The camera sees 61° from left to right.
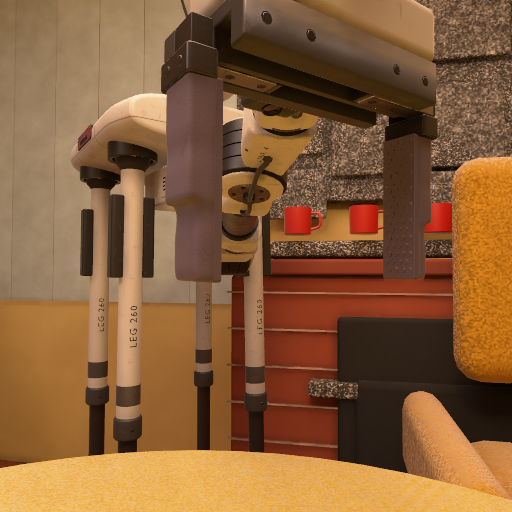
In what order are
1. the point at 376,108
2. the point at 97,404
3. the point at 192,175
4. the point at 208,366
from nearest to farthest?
the point at 192,175
the point at 376,108
the point at 97,404
the point at 208,366

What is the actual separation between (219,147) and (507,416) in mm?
1387

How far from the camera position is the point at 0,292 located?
2324mm

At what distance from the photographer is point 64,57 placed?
2.29 meters

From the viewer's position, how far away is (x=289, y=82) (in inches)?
7.37

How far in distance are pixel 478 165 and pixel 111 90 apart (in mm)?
1829

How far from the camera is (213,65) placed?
6.09 inches

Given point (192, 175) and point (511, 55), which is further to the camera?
point (511, 55)

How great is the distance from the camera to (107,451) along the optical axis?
2.19 metres

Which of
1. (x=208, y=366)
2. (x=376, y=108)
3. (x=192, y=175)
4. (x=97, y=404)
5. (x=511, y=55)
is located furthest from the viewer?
(x=511, y=55)

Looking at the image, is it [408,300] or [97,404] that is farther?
[408,300]

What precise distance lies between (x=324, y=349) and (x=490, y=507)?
32.88 inches

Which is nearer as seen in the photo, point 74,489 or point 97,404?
point 74,489

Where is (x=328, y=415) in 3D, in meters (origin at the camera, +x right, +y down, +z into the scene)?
(0.229, 0.505, 1.372)

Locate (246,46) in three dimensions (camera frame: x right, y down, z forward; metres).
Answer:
(-0.003, -0.075, 0.156)

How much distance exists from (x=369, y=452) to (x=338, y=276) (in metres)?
0.54

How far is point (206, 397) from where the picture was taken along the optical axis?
50.07 inches

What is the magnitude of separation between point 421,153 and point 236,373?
1.30 meters

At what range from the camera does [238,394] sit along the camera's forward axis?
143.0cm

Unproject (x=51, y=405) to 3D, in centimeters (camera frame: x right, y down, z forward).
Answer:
(-106.5, 77.9, 225.7)

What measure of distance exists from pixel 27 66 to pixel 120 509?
2.47 meters

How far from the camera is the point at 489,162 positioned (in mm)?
1119

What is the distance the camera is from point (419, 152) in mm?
222
